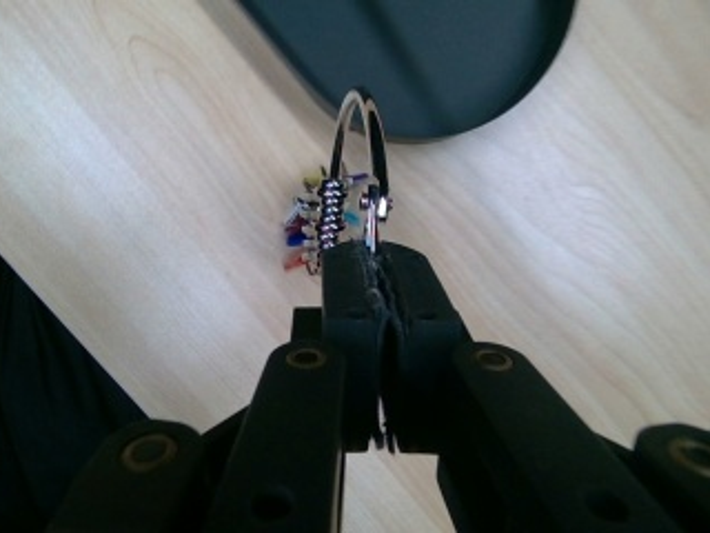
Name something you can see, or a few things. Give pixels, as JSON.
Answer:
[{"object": "metal key ring", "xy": [360, 156]}]

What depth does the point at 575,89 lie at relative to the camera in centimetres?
28.0

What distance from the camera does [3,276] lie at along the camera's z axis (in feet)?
0.951

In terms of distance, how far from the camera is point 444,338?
0.258 feet

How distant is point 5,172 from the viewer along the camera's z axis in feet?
0.861

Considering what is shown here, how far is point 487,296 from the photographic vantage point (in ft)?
0.964

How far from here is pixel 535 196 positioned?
28.7cm

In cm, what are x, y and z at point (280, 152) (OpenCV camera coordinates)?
(-4.3, -6.5, 27.4)

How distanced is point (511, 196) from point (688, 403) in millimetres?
175

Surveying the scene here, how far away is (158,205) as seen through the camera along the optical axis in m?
0.272

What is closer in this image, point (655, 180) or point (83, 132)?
point (83, 132)

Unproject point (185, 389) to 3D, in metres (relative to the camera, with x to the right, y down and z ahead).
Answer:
(-0.103, 0.075, 0.287)

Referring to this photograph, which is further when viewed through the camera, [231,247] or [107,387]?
[107,387]

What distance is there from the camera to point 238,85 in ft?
0.875

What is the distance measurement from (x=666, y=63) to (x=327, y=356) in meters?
0.305

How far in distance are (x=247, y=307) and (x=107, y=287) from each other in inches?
3.25

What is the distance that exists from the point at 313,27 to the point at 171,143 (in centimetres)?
10.2

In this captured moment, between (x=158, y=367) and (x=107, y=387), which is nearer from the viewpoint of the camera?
(x=158, y=367)
